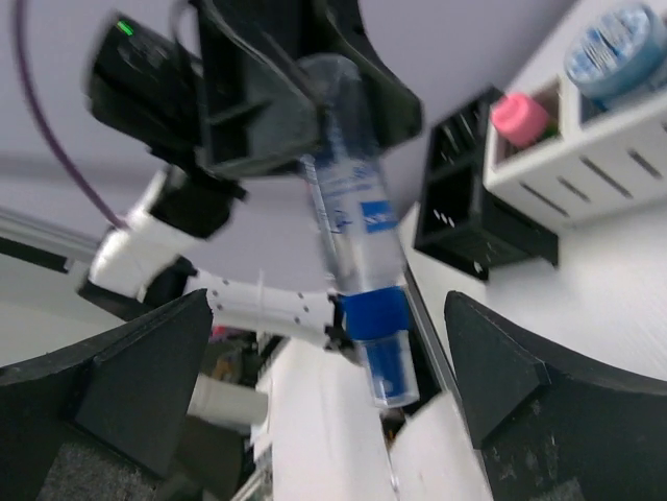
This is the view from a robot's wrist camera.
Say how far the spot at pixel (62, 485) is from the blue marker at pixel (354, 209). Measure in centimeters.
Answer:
10.4 cm
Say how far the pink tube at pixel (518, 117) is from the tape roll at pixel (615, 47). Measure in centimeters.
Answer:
9.8 cm
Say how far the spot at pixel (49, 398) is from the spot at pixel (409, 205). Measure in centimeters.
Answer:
77.9 cm
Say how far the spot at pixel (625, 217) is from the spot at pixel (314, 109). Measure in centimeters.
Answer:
41.2 cm
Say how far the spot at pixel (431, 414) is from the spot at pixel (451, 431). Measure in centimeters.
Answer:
4.2 cm
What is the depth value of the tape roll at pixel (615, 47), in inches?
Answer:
11.8 in
